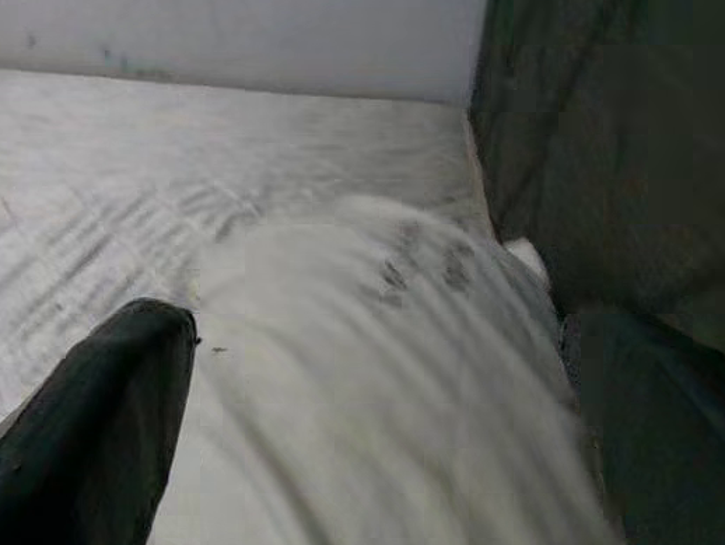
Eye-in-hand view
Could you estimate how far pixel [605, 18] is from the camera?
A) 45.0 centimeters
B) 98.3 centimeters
A)
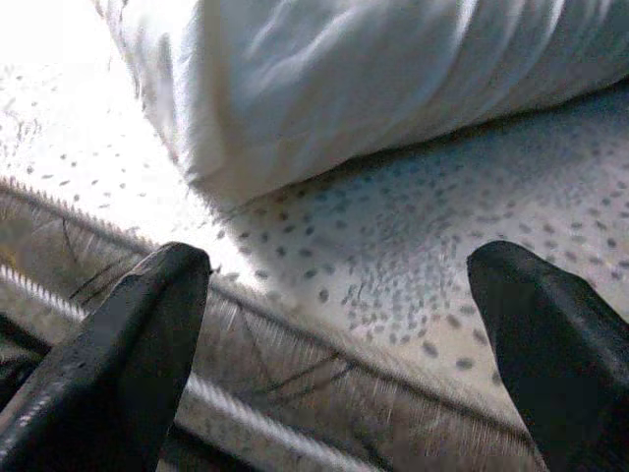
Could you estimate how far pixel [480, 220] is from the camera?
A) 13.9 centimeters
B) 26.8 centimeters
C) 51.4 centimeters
B)
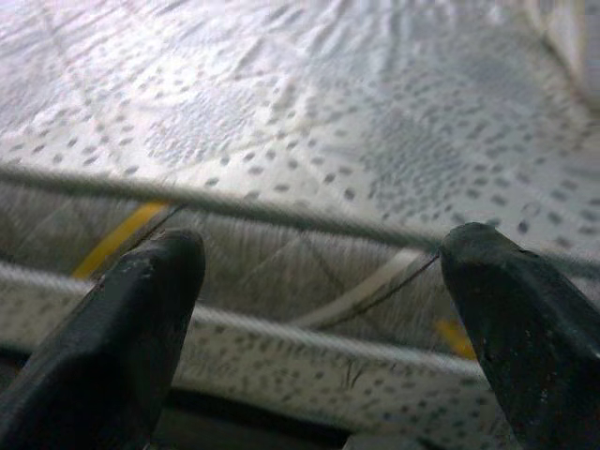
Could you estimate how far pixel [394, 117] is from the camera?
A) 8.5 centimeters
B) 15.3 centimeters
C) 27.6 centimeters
C)
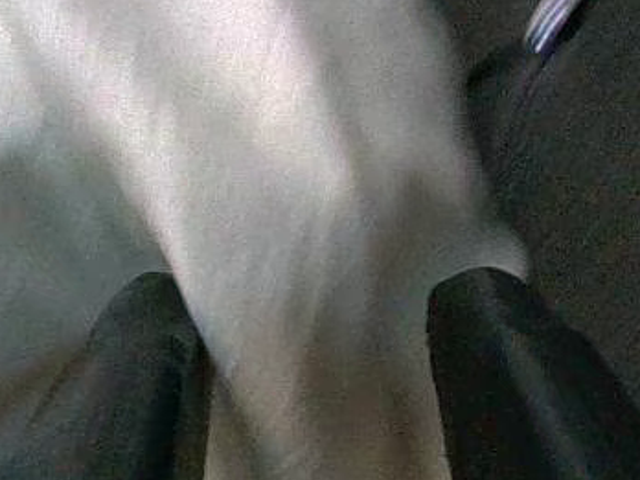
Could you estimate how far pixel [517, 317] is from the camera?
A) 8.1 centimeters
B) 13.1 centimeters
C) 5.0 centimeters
A)
